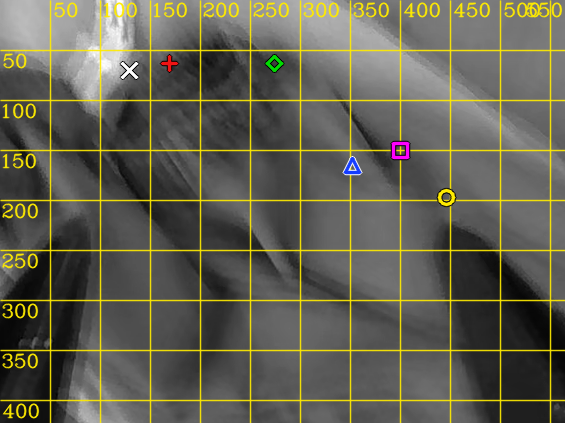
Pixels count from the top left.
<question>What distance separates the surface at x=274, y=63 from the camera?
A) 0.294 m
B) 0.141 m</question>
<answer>A)</answer>
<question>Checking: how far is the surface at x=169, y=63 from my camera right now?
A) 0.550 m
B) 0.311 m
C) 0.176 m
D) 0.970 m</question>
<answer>B)</answer>
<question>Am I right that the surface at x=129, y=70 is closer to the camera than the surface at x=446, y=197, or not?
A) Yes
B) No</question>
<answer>B)</answer>
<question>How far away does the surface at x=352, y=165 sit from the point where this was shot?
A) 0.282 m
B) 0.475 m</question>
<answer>A)</answer>
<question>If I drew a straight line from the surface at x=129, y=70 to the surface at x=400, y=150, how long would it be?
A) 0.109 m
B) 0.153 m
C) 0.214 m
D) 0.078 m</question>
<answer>B)</answer>
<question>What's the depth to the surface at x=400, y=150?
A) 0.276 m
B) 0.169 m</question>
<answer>A)</answer>
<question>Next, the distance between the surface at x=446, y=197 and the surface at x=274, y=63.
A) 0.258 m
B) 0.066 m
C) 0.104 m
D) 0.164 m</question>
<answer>C)</answer>
